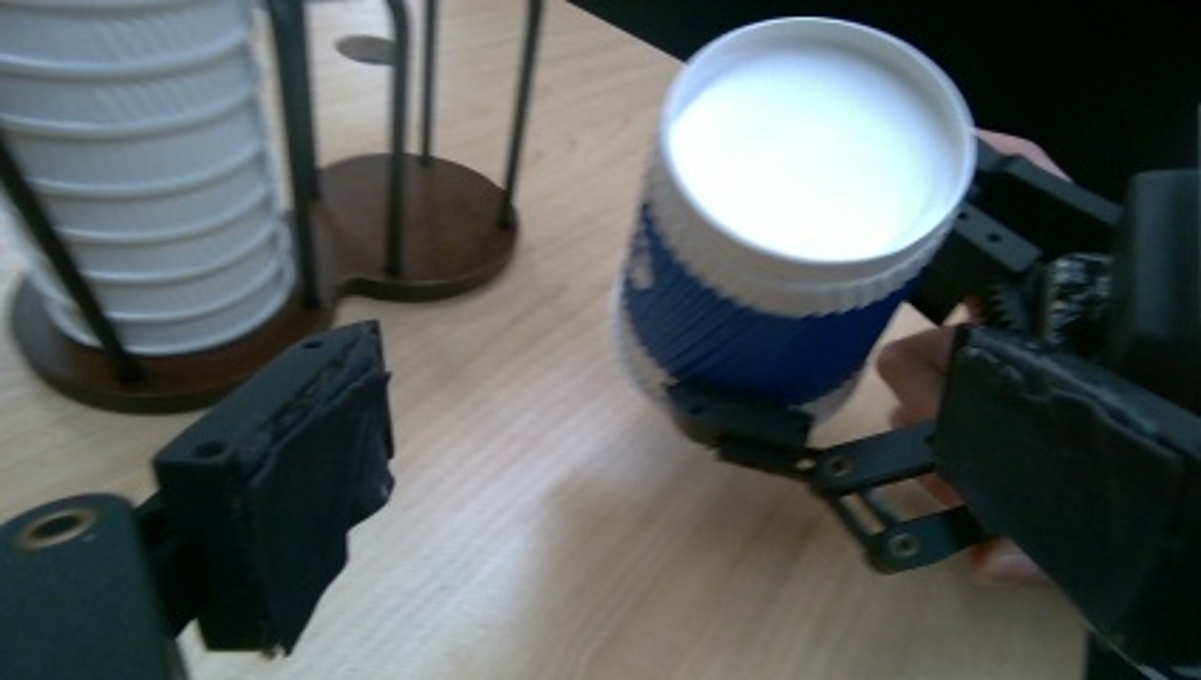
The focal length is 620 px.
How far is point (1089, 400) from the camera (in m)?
0.067
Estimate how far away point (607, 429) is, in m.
0.249
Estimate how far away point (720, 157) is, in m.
0.125
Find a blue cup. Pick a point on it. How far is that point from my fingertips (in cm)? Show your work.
Where the fingertips would meet: at (652, 380), depth ≈ 11.4 cm
Blue cup: at (814, 157), depth ≈ 12.4 cm
Ahead = object depth − fingertip depth = 12.4 − 11.4 = 1.0 cm
Right of the fingertips ≈ 3.4 cm
Down from the fingertips ≈ -4.4 cm
Total distance = √(ahead² + right² + down²) = √(1.0² + 3.4² + (-4.4)²) = 5.6 cm
